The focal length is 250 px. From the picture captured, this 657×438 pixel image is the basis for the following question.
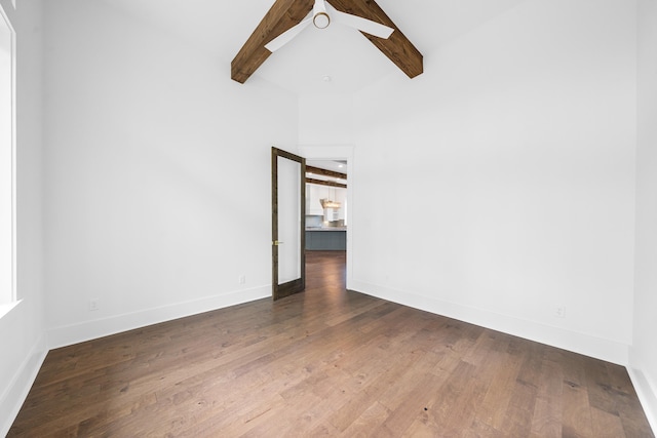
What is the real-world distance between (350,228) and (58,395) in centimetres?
342

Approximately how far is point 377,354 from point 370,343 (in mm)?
200

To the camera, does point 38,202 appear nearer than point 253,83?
Yes

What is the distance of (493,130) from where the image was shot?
269 cm

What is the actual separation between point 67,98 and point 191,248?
182 centimetres

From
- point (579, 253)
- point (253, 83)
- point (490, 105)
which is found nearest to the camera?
point (579, 253)

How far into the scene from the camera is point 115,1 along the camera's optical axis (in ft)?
8.09

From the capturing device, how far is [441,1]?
2.44m

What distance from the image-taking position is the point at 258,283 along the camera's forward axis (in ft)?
12.1

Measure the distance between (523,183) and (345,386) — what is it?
99.1 inches

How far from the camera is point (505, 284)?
2619mm

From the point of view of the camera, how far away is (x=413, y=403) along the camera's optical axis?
162cm

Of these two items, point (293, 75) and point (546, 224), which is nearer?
point (546, 224)

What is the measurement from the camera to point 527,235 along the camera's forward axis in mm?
2480

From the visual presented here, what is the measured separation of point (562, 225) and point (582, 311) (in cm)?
77

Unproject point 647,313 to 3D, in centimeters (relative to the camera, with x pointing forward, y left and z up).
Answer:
(174, -223, -66)

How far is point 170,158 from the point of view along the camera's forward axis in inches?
114

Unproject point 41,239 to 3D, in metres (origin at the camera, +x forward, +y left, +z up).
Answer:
(2.14, 2.47, -0.18)

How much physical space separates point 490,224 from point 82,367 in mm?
3956

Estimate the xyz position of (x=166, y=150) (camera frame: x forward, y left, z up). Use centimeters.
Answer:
(286, 186, 79)

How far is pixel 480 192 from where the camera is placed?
2785mm

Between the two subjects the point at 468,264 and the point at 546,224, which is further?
the point at 468,264

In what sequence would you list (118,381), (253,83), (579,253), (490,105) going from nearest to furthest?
(118,381), (579,253), (490,105), (253,83)
